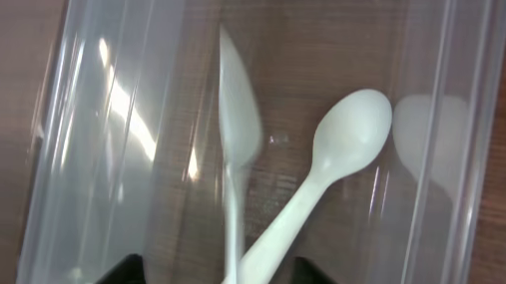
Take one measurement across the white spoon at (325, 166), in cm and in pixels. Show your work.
True span: about 12.7 cm
Edges: (239, 273), (383, 95)
Span in pixels = sqrt((383 - 239)^2 + (273 - 95)^2) = 229 px
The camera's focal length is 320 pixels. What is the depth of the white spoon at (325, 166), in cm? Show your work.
Distance from the camera = focal length * true span / span in pixels = 320 * 12.7 / 229 = 17.7 cm
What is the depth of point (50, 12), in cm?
26.9
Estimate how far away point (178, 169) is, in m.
0.216
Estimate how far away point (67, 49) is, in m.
0.258
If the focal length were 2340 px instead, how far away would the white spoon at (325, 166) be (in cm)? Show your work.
Distance from the camera = focal length * true span / span in pixels = 2340 * 12.7 / 229 = 129.8 cm
